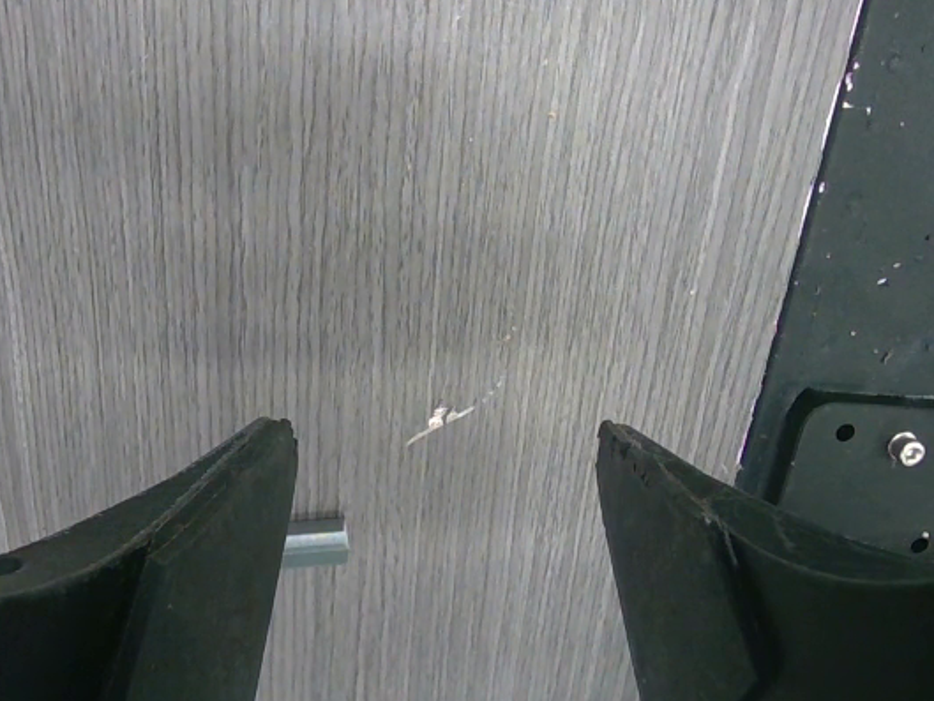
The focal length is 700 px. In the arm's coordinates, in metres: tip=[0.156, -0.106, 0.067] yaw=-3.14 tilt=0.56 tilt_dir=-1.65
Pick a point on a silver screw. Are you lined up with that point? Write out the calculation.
Silver screw: at (906, 449)
Going straight down, the gripper lands at: (435, 352)
Offset right in the image ≈ 0.155 m
Offset up in the image ≈ -0.037 m
Image right, in the arm's axes = (cos(yaw), sin(yaw)) = (cos(-3.14), sin(-3.14)) = (-1.000, -0.002)
Image up, in the arm's axes = (-sin(yaw), cos(yaw)) = (0.002, -1.000)
Move = offset right * image right + offset up * image up = 0.155 * (-1.000, -0.002) + (-0.037) * (0.002, -1.000) = (-0.155, 0.037) m
Target = tip + move = (0.156, -0.106) + (-0.155, 0.037) = (0.001, -0.069) m
Length of the move = sqrt((-0.155)^2 + 0.037^2) = 0.159 m
Lined up (within 0.02 m)? 0.159 >= 0.02, so no
